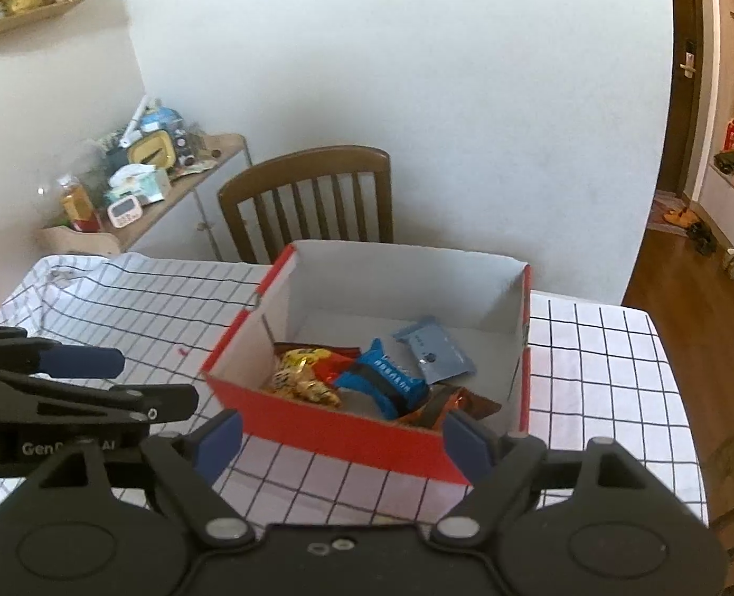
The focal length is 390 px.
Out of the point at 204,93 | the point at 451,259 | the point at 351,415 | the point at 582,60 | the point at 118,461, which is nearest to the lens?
the point at 118,461

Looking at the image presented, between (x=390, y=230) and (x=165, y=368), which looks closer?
(x=165, y=368)

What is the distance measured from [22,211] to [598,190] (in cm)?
157.2

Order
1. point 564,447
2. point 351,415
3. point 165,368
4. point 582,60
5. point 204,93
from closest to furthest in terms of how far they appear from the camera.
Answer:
point 351,415
point 564,447
point 165,368
point 582,60
point 204,93

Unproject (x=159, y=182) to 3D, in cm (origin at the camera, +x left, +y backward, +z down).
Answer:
(50.8, -84.9, -29.5)

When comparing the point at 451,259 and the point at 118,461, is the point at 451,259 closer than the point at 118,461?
No

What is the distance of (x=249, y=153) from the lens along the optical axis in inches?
46.48

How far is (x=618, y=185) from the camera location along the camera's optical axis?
956 mm

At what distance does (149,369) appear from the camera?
47.4cm

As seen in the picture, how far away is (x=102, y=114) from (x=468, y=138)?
1.090 m

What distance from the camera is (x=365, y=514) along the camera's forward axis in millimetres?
314

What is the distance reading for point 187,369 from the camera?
469mm

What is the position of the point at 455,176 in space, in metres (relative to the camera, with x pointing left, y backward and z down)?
(-0.261, -1.092, -0.355)

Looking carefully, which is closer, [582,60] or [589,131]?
[582,60]

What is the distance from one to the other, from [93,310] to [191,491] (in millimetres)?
718

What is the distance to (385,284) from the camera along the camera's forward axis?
0.467m

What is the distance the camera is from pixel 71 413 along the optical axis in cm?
10.0

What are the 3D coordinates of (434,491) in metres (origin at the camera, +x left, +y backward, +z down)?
(-0.064, -0.324, 0.175)

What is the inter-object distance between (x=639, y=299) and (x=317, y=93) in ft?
5.367

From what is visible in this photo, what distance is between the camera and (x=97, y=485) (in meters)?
0.056

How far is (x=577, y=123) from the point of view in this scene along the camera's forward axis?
883 mm

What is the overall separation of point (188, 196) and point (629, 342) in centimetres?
98.6

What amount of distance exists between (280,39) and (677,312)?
196.2cm
